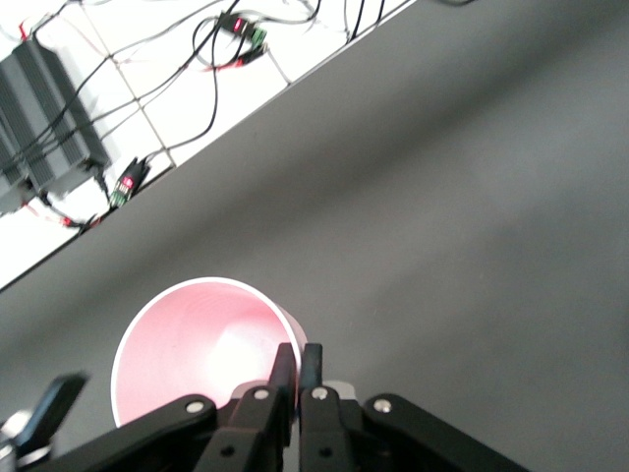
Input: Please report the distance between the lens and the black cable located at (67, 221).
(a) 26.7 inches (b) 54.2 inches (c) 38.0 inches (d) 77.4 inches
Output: (a) 26.7 inches
